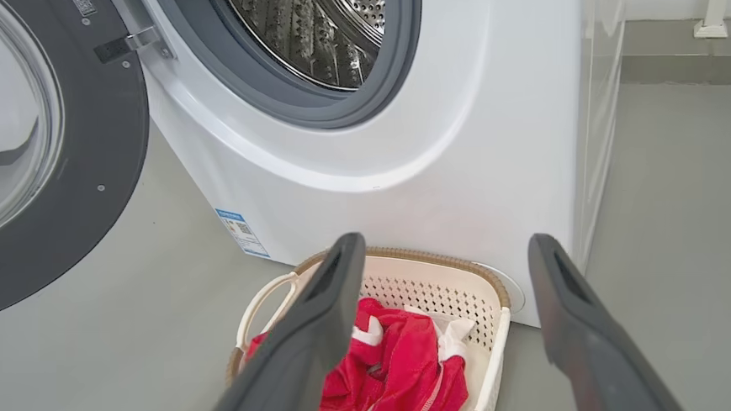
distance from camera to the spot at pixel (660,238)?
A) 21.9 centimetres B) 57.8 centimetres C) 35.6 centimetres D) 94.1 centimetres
B) 57.8 centimetres
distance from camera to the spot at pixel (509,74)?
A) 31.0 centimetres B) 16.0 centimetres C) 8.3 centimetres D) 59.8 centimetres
A) 31.0 centimetres
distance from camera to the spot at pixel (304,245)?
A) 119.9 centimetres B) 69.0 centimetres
B) 69.0 centimetres
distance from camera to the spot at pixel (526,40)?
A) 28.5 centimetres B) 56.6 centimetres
A) 28.5 centimetres
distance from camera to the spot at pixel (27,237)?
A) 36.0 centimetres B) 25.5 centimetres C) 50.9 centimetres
C) 50.9 centimetres
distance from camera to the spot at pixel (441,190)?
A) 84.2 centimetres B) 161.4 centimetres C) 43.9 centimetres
C) 43.9 centimetres
